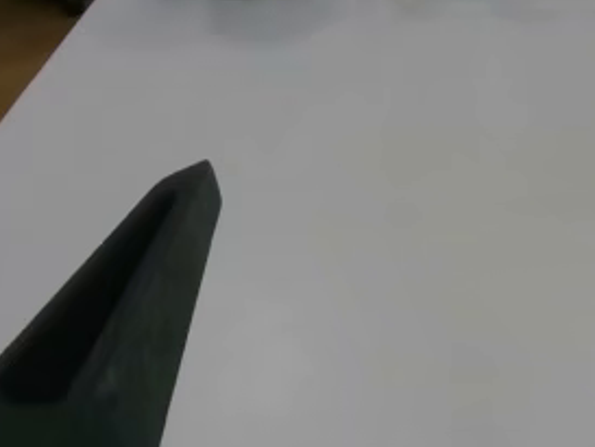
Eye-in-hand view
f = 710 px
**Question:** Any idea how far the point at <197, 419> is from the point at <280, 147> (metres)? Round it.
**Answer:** Approx. 0.16 m

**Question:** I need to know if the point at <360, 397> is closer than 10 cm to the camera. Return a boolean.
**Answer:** False

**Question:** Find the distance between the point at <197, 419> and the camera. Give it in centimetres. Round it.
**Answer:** Approx. 26 cm

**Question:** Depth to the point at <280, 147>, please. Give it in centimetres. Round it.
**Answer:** Approx. 37 cm

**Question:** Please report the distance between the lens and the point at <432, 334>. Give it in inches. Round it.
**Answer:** Approx. 11 in

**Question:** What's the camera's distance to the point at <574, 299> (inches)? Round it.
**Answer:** Approx. 11 in

